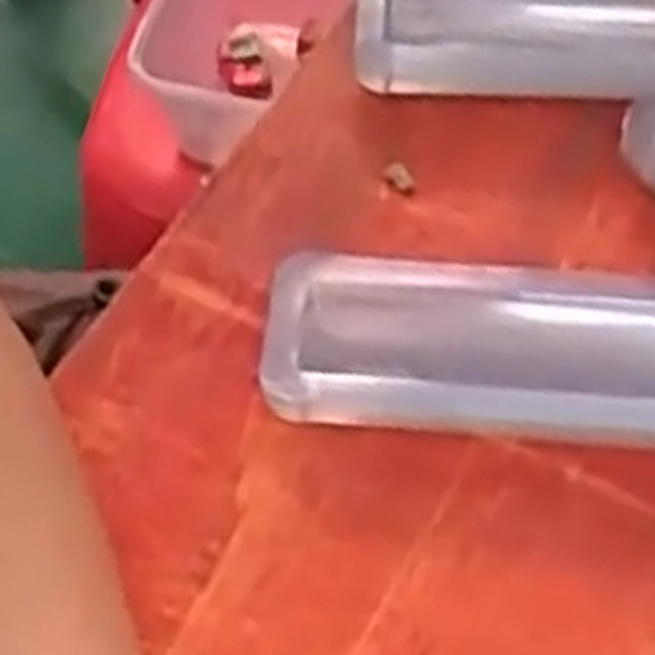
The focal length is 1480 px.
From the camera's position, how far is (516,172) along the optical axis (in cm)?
42.8

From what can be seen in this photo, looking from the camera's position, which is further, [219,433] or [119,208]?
[119,208]

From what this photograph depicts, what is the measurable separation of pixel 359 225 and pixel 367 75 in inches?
1.90

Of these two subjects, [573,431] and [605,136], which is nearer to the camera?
[573,431]

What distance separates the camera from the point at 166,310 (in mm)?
410

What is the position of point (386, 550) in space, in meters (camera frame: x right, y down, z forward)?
(0.015, 0.056, 0.370)

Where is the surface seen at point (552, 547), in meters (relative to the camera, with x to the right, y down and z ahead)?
(0.057, 0.056, 0.371)

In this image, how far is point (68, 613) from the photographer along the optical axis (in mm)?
297

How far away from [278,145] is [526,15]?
3.60 inches

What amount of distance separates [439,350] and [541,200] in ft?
0.198

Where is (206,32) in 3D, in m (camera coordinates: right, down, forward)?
(-0.068, -0.166, 0.841)

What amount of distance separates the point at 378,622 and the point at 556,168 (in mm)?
148

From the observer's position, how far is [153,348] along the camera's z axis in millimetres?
405

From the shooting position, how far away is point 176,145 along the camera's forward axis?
797mm

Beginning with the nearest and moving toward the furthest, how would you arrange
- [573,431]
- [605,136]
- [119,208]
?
1. [573,431]
2. [605,136]
3. [119,208]

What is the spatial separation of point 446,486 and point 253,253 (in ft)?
0.303

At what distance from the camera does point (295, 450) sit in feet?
1.266

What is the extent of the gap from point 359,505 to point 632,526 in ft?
0.230

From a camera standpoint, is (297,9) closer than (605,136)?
No

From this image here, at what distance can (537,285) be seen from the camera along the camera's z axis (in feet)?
1.275

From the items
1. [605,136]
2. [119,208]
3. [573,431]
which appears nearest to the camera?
[573,431]

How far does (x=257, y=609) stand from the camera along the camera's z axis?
1.183 feet

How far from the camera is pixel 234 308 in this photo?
0.410 metres
